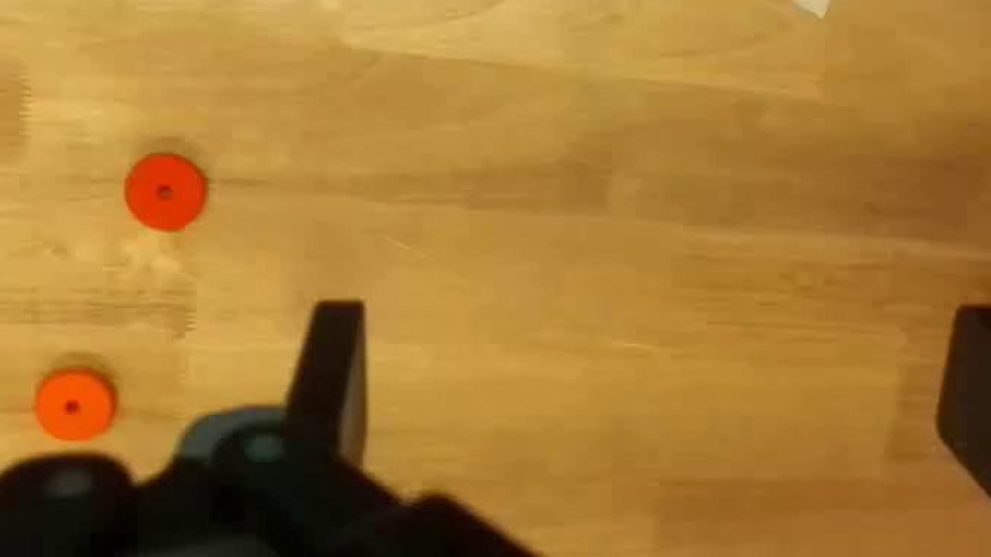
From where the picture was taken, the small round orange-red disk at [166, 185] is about 20 in away.
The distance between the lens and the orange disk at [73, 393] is 20 in.
